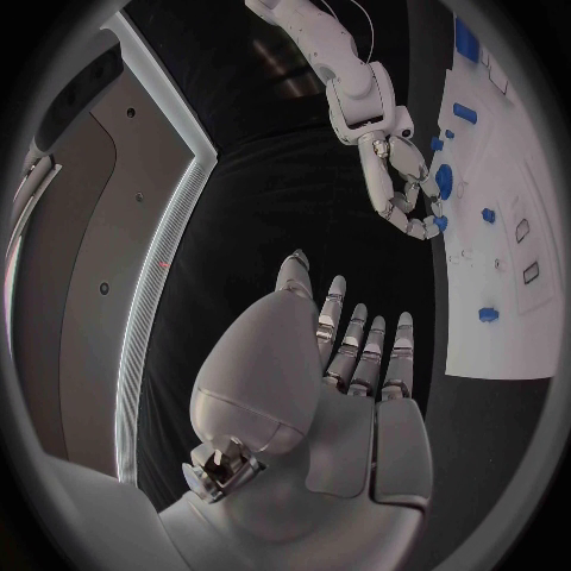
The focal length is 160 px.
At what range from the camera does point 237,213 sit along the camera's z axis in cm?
82.6

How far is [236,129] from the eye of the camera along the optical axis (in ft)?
3.371

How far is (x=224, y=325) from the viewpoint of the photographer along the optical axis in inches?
25.40

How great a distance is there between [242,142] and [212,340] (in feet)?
4.045

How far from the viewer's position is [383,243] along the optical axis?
45.6 centimetres

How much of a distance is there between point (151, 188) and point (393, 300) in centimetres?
151.3

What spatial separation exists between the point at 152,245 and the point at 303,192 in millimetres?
1080

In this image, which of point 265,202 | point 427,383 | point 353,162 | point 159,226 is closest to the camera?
point 427,383

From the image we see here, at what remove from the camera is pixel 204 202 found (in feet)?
3.500

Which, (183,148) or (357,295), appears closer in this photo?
(357,295)

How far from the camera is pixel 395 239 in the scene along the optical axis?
1.442ft

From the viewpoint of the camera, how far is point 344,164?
618 millimetres

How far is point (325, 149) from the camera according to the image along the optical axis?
2.301ft

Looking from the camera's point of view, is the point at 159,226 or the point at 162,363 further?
the point at 159,226

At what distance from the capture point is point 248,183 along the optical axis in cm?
87.5

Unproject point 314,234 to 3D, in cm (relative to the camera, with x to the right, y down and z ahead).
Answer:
(9.5, -15.0, 57.8)

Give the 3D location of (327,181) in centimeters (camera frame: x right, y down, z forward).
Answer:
(16.6, -35.7, 62.7)

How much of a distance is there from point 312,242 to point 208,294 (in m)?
0.521

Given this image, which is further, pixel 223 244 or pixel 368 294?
pixel 223 244

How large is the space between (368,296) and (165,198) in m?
1.404

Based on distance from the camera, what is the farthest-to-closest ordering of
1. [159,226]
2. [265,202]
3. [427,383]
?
1. [159,226]
2. [265,202]
3. [427,383]

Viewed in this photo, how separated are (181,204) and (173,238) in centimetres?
23.3

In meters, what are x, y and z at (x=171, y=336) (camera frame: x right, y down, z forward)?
(-0.669, 0.227, 0.785)
